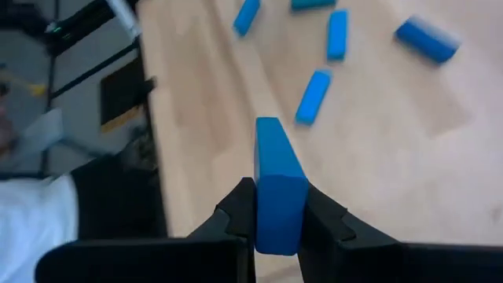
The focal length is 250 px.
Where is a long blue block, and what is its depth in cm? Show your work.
Pixel: (280, 177)
Opposite edges: (257, 186), (307, 186)
Apparent size = 307 - 257 = 50 px
Physical size ≈ 1.6 cm
Depth = focal length × physical size / apparent size = 250 × 1.6 / 50 = 8.0 cm
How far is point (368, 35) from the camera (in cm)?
36.0
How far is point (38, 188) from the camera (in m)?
0.69
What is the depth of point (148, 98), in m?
0.49
